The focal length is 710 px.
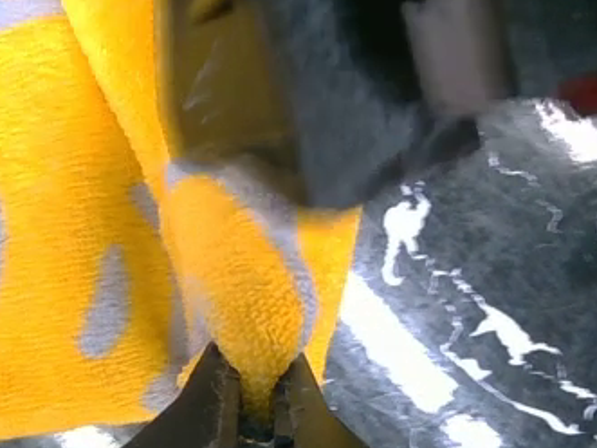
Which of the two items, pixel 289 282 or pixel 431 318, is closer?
pixel 289 282

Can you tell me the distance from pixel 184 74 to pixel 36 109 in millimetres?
71

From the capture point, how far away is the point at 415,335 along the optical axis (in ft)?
0.585

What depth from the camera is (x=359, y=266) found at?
0.177 m

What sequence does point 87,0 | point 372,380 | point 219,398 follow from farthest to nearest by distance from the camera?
point 372,380, point 87,0, point 219,398

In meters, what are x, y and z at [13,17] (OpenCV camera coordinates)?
(-0.066, -0.047, 0.163)

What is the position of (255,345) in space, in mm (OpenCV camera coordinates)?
(-8, 22, 125)

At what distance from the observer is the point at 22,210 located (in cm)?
16.1

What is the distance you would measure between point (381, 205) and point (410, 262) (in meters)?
0.016

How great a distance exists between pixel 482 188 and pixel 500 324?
35mm

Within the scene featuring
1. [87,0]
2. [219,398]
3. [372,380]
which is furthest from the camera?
[372,380]

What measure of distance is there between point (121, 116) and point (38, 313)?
5.0 centimetres

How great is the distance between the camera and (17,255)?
0.161m

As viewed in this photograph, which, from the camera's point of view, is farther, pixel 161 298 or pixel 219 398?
pixel 161 298

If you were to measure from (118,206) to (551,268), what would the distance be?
4.32 inches

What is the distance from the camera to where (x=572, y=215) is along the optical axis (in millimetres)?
183

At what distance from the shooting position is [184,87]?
0.108 meters

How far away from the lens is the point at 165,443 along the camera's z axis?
0.090m

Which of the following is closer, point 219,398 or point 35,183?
point 219,398

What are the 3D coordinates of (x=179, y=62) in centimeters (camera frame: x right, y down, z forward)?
(-1.8, -2.4, 10.6)

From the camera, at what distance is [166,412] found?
4.07 inches

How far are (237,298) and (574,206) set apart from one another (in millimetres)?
101

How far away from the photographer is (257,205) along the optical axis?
13.0 cm
